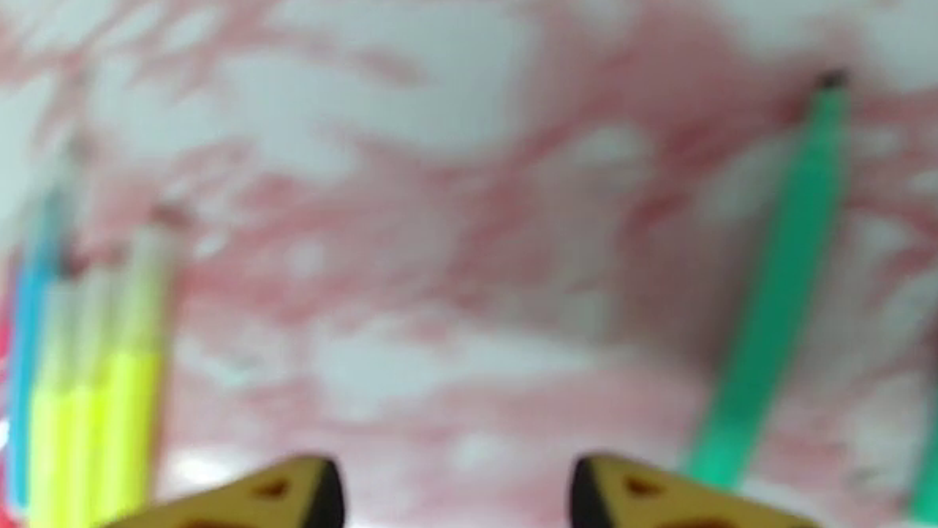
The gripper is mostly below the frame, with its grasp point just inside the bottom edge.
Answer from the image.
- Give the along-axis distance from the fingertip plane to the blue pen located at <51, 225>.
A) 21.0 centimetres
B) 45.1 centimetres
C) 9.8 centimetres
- C
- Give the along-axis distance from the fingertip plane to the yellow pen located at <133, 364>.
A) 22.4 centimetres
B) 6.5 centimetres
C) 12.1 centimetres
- B
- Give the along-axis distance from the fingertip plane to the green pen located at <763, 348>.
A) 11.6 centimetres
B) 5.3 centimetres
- B
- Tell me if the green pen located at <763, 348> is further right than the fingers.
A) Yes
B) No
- A
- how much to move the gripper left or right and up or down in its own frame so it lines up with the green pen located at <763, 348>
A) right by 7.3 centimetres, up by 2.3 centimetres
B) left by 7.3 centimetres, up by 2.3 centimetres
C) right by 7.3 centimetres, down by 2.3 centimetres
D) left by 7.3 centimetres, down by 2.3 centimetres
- C
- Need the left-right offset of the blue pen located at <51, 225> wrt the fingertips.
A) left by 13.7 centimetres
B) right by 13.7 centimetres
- A
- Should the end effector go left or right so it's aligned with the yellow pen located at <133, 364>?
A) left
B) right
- A
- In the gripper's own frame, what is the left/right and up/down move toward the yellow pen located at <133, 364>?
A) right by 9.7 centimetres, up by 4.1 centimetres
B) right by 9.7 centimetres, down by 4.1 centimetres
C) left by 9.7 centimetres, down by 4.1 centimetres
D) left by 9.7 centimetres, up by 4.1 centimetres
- C
